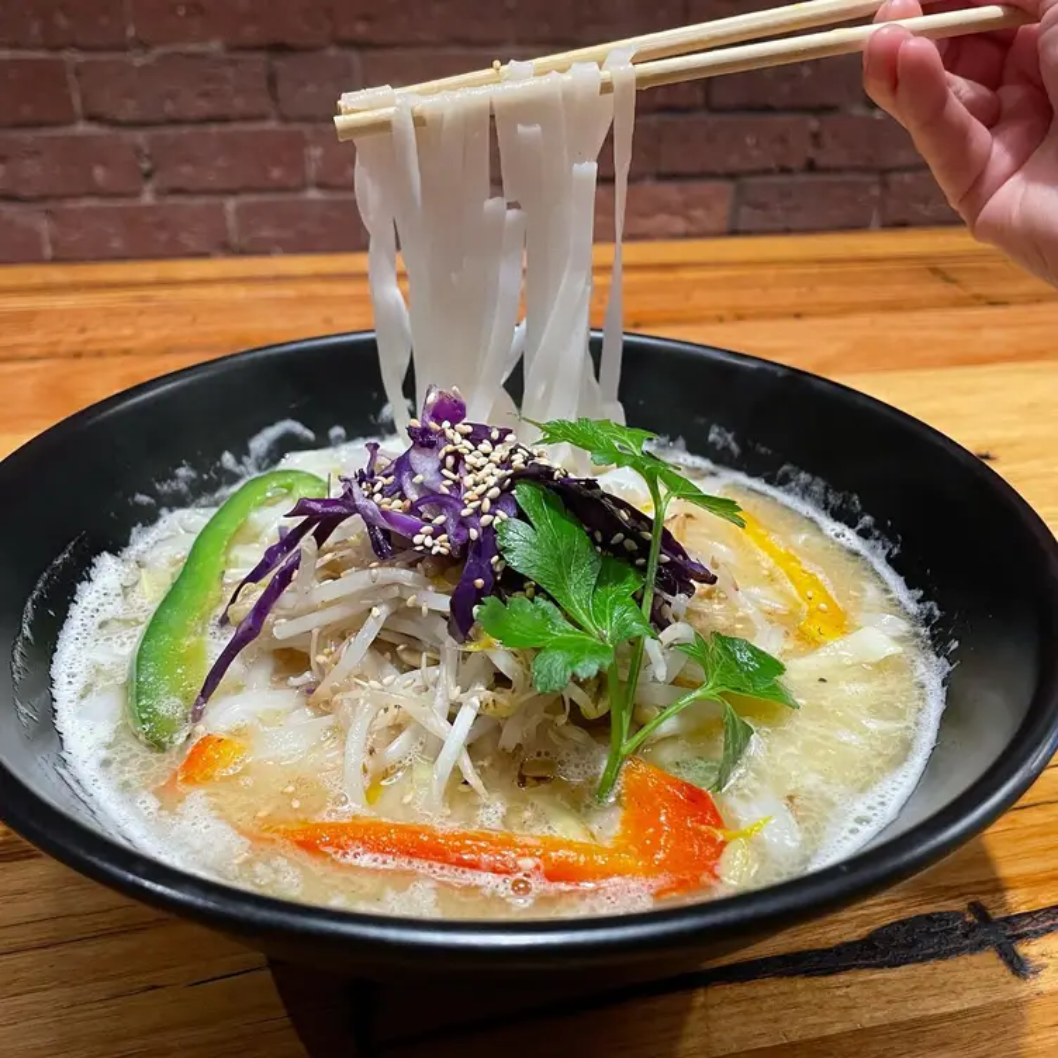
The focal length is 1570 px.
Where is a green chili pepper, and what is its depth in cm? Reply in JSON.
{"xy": [193, 611], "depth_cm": 31.7}
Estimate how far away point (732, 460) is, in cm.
37.9
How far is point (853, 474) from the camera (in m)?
0.352
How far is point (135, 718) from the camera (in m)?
0.294
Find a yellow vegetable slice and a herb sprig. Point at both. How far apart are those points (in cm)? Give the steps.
Yellow vegetable slice: at (804, 585), depth ≈ 33.7 cm
Herb sprig: at (615, 602), depth ≈ 27.3 cm
Difference across the image ≈ 4.4 cm
Depth difference = 33.7 − 27.3 = 6.4 cm
Total distance = √(difference across the image² + depth difference²) = √(4.4² + 6.4²) = 7.8 cm
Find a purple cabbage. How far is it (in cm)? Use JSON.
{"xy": [463, 531], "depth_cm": 29.2}
